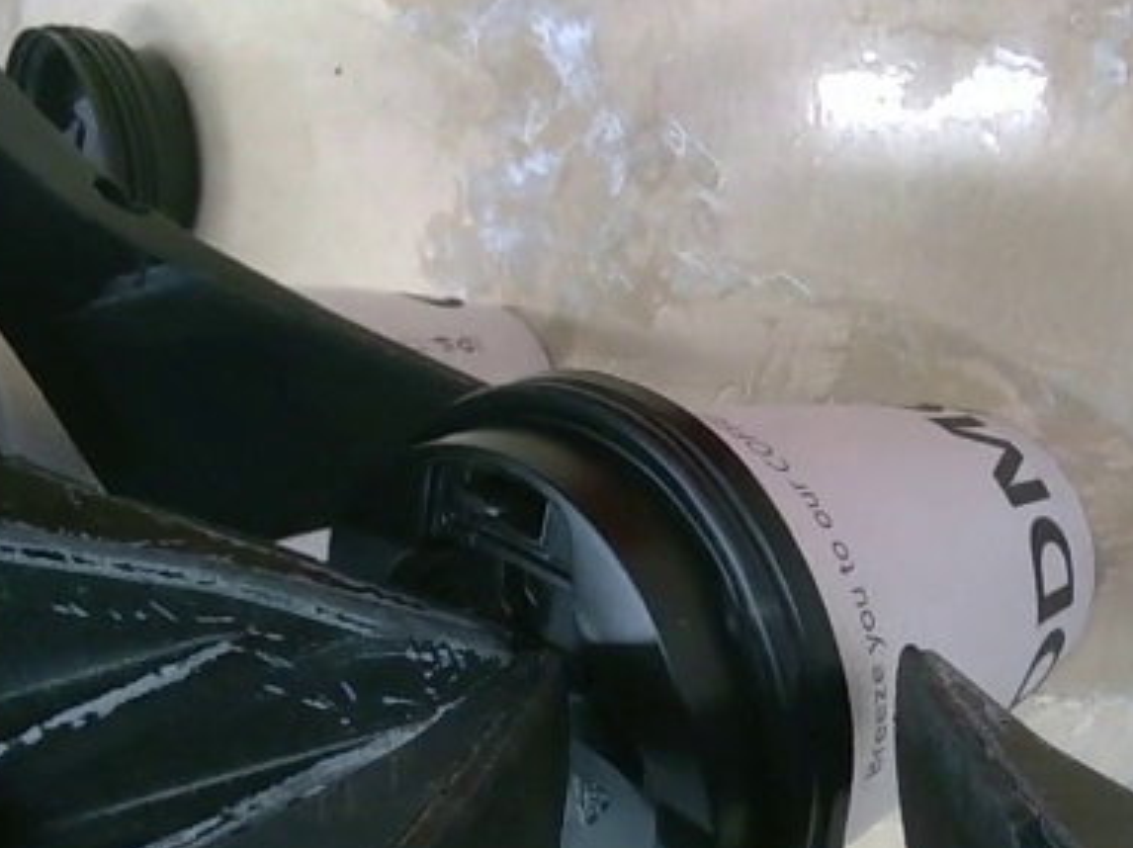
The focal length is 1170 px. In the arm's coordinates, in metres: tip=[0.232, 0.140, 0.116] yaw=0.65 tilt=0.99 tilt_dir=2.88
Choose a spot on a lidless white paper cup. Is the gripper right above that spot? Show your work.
Lidless white paper cup: at (941, 535)
Going straight down, the gripper lands at: (727, 671)
Offset right in the image ≈ 0.005 m
Offset up in the image ≈ 0.014 m
Image right, in the arm's axes = (cos(yaw), sin(yaw)) = (cos(0.65), sin(0.65)) = (0.796, 0.605)
Image up, in the arm's axes = (-sin(yaw), cos(yaw)) = (-0.605, 0.796)
Move = offset right * image right + offset up * image up = 0.005 * (0.796, 0.605) + 0.014 * (-0.605, 0.796) = (-0.004, 0.014) m
New position = tip + move = (0.232, 0.140) + (-0.004, 0.014) = (0.228, 0.154) m
Length of the move = sqrt((-0.004)^2 + 0.014^2) = 0.015 m
Lined up (within 0.02 m)? 0.015 < 0.02, so yes
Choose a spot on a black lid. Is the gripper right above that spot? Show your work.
Black lid: at (573, 505)
Going straight down, the gripper lands at: (727, 671)
Offset right in the image ≈ -0.008 m
Offset up in the image ≈ 0.022 m
Image right, in the arm's axes = (cos(yaw), sin(yaw)) = (cos(0.65), sin(0.65)) = (0.796, 0.605)
Image up, in the arm's axes = (-sin(yaw), cos(yaw)) = (-0.605, 0.796)
Move = offset right * image right + offset up * image up = -0.008 * (0.796, 0.605) + 0.022 * (-0.605, 0.796) = (-0.020, 0.013) m
New position = tip + move = (0.232, 0.140) + (-0.020, 0.013) = (0.212, 0.153) m
Length of the move = sqrt((-0.020)^2 + 0.013^2) = 0.024 m
Lined up (within 0.02 m)? 0.024 >= 0.02, so no
